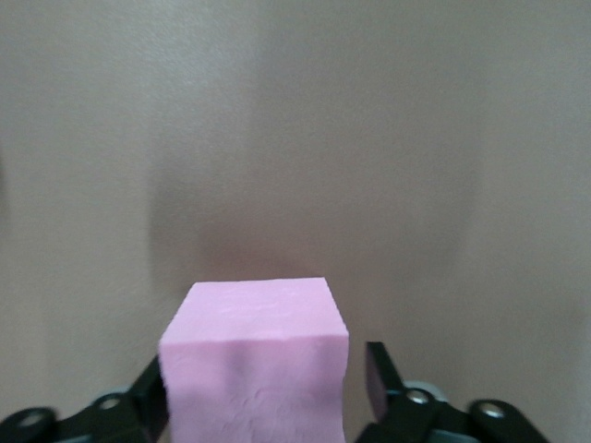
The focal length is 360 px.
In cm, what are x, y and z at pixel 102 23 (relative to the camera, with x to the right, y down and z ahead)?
(-8.3, -8.5, 15.0)

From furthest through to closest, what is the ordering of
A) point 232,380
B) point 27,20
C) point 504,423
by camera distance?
point 27,20, point 232,380, point 504,423

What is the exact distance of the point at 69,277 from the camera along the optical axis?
6.50 inches

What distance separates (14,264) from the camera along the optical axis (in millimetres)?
162

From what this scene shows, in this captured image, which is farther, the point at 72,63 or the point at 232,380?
the point at 72,63

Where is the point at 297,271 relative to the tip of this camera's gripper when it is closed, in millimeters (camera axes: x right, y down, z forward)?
(11, -36, 11)

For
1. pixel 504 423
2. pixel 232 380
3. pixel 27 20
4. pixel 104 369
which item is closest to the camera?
pixel 504 423

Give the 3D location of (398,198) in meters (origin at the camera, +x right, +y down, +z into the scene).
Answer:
(0.049, -0.012, 0.173)

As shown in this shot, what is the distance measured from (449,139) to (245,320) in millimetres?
126

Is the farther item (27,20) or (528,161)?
(528,161)

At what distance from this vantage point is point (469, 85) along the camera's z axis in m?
0.167

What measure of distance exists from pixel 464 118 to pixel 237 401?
156 millimetres

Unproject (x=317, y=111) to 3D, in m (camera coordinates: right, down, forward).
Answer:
(0.009, -0.051, 0.163)

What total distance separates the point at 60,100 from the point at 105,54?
2.8cm

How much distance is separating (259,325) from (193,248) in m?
0.062

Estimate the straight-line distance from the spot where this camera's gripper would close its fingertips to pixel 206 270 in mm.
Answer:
50

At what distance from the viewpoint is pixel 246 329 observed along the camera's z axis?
0.394 ft

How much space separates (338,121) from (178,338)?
11.3 centimetres

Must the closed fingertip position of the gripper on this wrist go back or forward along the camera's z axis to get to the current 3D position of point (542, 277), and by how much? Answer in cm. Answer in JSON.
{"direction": "forward", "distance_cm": 2.3}

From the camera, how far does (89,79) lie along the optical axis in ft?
0.502

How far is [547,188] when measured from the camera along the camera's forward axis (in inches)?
7.04

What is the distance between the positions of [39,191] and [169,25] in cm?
9.4

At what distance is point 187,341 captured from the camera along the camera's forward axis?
0.369 ft

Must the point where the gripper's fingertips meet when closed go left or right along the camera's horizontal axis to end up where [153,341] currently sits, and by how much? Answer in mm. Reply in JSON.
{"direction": "left", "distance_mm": 59}

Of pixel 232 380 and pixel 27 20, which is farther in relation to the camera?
pixel 27 20

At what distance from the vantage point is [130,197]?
0.162 metres

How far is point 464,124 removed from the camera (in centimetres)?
17.0
